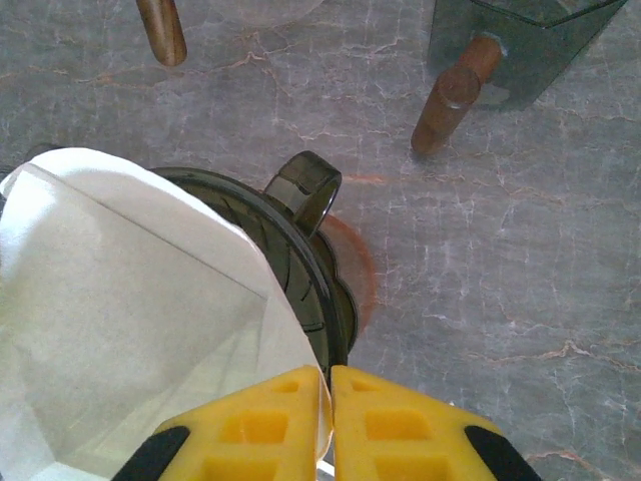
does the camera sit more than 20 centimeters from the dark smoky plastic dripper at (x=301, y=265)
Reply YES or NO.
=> NO.
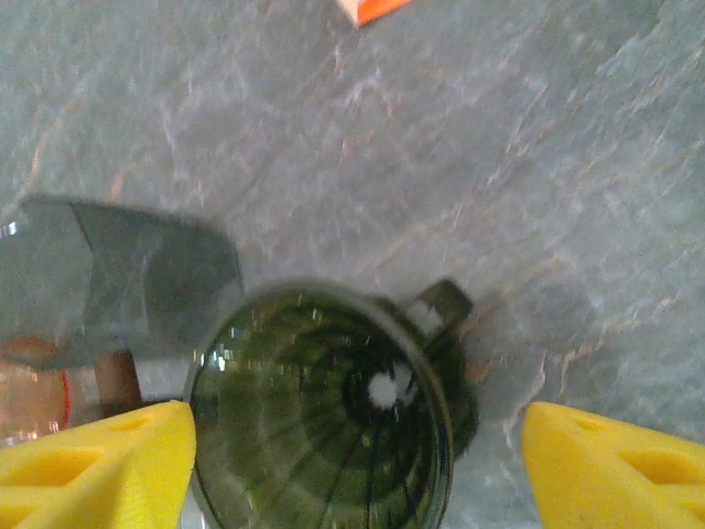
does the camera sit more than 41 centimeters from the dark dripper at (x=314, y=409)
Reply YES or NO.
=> NO.
